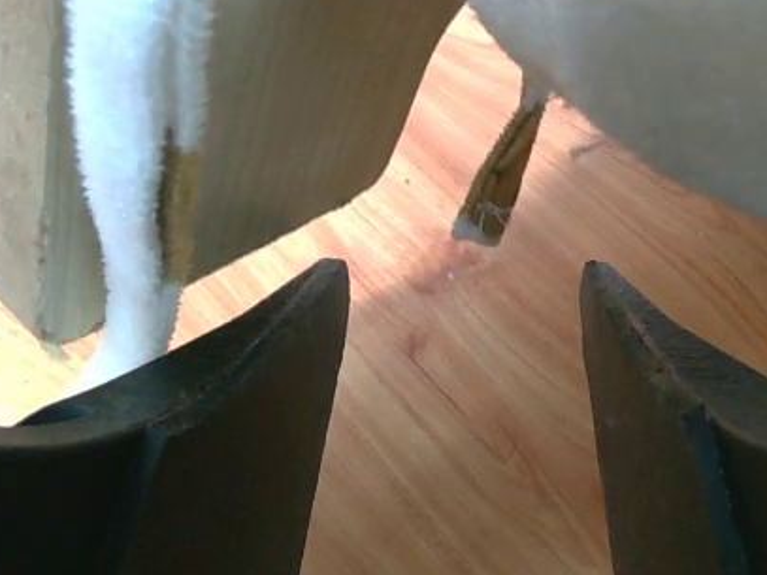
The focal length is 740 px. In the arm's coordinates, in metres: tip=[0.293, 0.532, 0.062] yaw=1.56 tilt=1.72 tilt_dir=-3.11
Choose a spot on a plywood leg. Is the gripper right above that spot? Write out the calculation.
Plywood leg: at (293, 74)
Where the gripper would land: (418, 401)
Gap right in the picture ≈ -0.038 m
Gap up in the picture ≈ -0.001 m
Picture right, in the arm's axes = (cos(yaw), sin(yaw)) = (cos(1.56), sin(1.56)) = (0.011, 1.000)
Picture up, in the arm's axes = (-sin(yaw), cos(yaw)) = (-1.000, 0.011)
Move = gap right * picture right + gap up * picture up = -0.038 * (0.011, 1.000) + (-0.001) * (-1.000, 0.011) = (0.001, -0.038) m
Goal = tip + move = (0.293, 0.532) + (0.001, -0.038) = (0.294, 0.494) m
Distance to move = sqrt(0.001^2 + (-0.038)^2) = 0.038 m
Lined up (within 0.02 m)? 0.038 >= 0.02, so no
